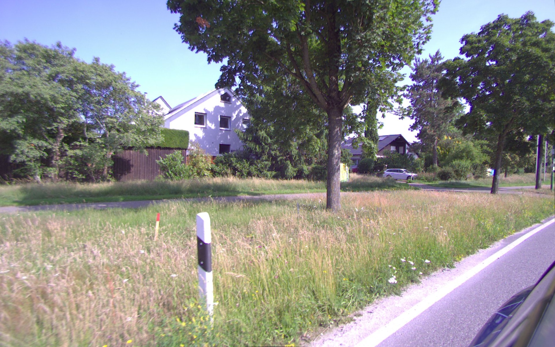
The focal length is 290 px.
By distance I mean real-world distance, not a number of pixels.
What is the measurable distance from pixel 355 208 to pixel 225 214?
12.4ft

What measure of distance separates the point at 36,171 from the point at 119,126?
17.2ft

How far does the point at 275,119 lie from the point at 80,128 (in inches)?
599

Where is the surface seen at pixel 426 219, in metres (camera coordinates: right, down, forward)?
(3.58, 1.10, 6.73)

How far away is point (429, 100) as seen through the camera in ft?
119

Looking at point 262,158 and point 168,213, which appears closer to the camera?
point 168,213

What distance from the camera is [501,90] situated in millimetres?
16464

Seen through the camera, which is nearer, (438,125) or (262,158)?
(262,158)

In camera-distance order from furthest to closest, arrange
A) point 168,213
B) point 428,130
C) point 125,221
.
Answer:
point 428,130, point 168,213, point 125,221

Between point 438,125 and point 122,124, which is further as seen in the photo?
point 438,125

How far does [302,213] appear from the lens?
24.2 ft

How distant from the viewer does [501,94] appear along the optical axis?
14.5 m

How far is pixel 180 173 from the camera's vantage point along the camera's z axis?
18.1 meters

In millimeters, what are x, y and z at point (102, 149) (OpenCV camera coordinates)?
(-8294, -981, 13892)

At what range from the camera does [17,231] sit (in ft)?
16.1

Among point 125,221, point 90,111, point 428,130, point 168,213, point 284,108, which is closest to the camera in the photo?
point 125,221

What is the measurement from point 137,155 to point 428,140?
3587 cm

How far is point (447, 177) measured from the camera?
92.8 feet

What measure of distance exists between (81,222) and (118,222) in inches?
27.4

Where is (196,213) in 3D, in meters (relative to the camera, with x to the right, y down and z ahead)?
(-1.93, 1.03, 7.16)

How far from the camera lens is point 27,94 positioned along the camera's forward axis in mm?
12324

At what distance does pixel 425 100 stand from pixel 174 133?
103 ft

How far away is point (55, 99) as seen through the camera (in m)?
13.4
